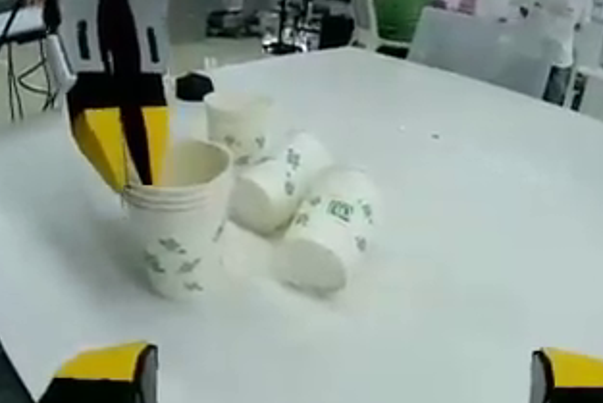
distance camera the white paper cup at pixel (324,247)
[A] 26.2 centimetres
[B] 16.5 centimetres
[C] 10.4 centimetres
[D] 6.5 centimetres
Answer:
[A]
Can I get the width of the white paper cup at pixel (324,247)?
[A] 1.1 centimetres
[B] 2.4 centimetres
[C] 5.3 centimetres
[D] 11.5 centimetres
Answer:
[C]
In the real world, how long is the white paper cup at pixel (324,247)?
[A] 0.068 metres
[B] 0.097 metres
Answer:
[B]
